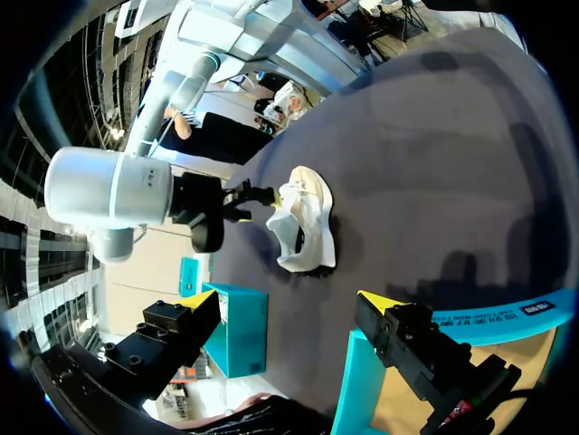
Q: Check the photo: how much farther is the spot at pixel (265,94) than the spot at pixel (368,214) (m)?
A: About 2.26 metres
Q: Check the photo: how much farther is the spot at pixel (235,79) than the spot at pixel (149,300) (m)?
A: About 0.58 metres
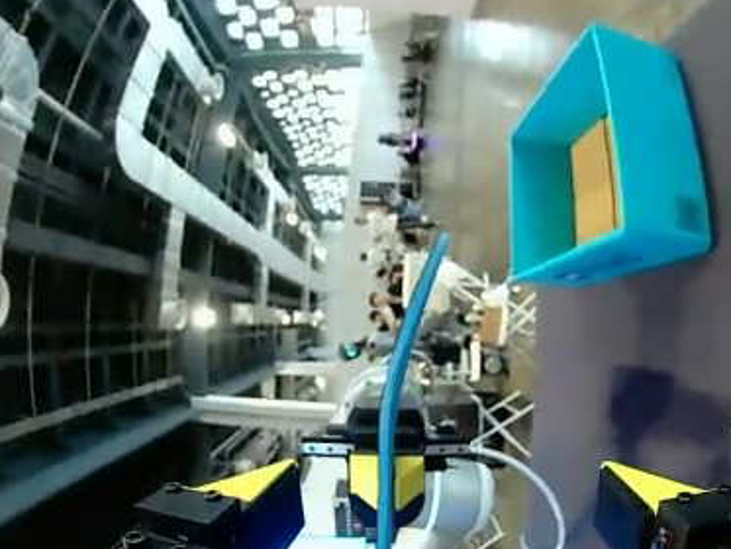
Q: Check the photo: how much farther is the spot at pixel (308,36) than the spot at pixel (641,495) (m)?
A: About 6.65 metres
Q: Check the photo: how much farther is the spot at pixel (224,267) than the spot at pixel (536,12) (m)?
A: About 5.37 metres
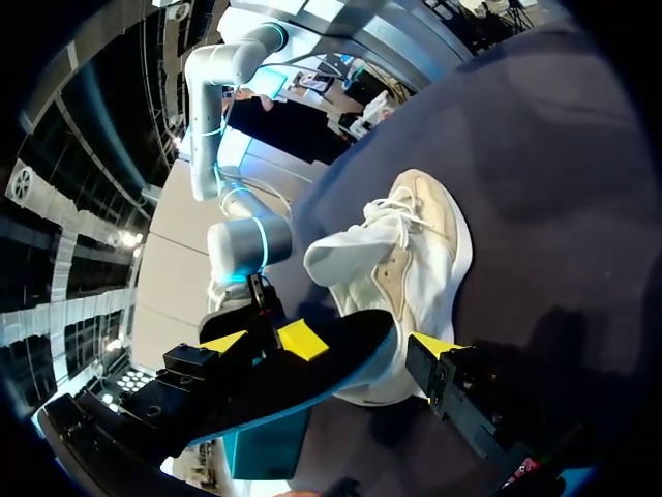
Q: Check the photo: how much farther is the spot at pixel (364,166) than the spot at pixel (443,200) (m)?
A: About 0.29 metres
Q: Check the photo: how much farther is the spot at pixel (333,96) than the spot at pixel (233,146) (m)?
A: About 0.79 metres
